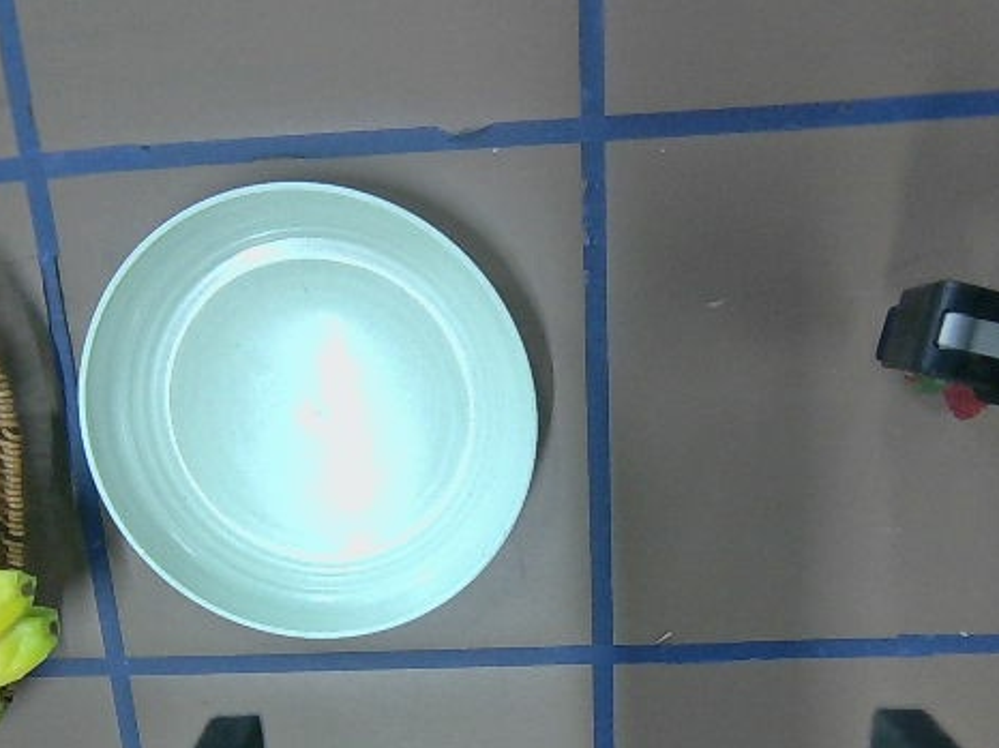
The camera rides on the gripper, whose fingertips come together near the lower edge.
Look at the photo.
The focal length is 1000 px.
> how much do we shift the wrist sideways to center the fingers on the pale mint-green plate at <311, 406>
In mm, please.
From here, 98 millimetres to the left.
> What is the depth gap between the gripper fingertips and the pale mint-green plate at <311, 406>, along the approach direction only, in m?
0.291 metres or so.
